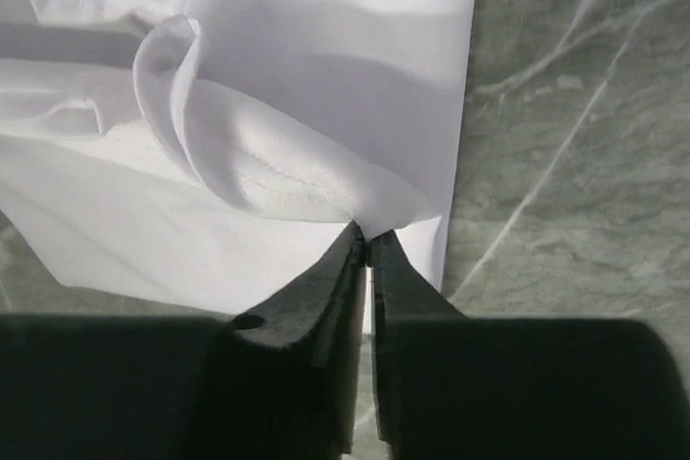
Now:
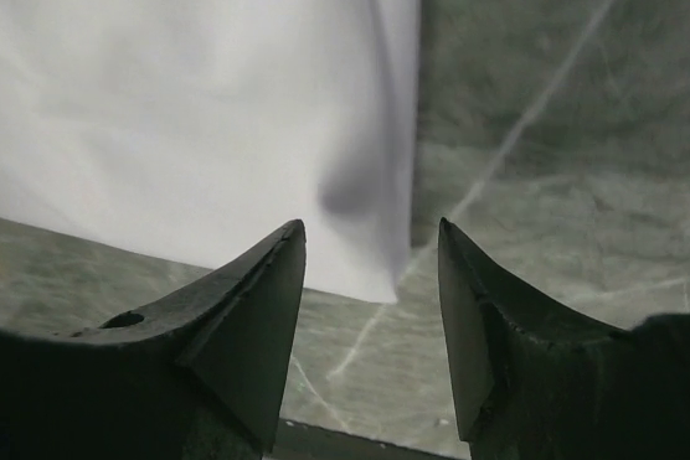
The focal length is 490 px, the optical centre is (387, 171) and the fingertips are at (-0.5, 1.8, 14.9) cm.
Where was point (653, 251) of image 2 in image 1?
[614, 289]
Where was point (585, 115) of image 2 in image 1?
[562, 198]
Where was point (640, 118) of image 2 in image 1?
[597, 199]
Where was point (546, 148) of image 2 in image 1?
[538, 220]
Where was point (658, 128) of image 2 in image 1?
[608, 205]
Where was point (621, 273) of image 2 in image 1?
[593, 308]
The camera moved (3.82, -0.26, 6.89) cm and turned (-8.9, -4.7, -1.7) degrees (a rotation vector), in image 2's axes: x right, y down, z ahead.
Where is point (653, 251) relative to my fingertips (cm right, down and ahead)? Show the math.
Same point in image 1: (614, 289)
Lens distortion: small
Corrected for the turn = (614, 289) rotated by (8.9, 4.7, 1.7) degrees = (655, 221)
Disparity in y = 221 − 251 = -30 px
Pixels from centre = 221 − 171 = 50 px
Depth = (focal length × move down − pixels from centre × move ahead) ÷ disparity = (490 × (-0.26) − 50 × 6.89) ÷ (-30) = (-127.4 − 344.5) ÷ (-30) = -471.9 ÷ (-30) = 15.7 cm
Right of the camera = (x − centre x) × depth ÷ focal length = (653 − 387) × 15.7 ÷ 490 = 8.5 cm
Down from the camera = (y − centre y) × depth ÷ focal length = (251 − 171) × 15.7 ÷ 490 = 2.6 cm
Offset = (right, down, depth) − fingertips = (8.5, 2.6, 15.7) − (-0.5, 1.8, 14.9) = (9.0, 0.8, 0.8) cm
Would the fingertips close on that exact spot? no
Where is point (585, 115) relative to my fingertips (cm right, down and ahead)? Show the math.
Same point in image 1: (562, 198)
Lens distortion: small
Corrected for the turn = (562, 198) rotated by (8.9, 4.7, 1.7) degrees = (610, 127)
Disparity in x = 610 − 585 = 25 px
Pixels from centre = 610 − 387 = 223 px
Depth = (focal length × move right − pixels from centre × move ahead) ÷ disparity = (490 × 3.82 − 223 × 6.89) ÷ 25 = (1871.8 − 1536.47) ÷ 25 = 335.33 ÷ 25 = 13.4 cm
Right of the camera = (x − centre x) × depth ÷ focal length = (585 − 387) × 13.4 ÷ 490 = 5.4 cm
Down from the camera = (y − centre y) × depth ÷ focal length = (115 − 171) × 13.4 ÷ 490 = -1.5 cm
Offset = (right, down, depth) − fingertips = (5.4, -1.5, 13.4) − (-0.5, 1.8, 14.9) = (5.9, -3.3, -1.5) cm
Would the fingertips close on that exact spot? no
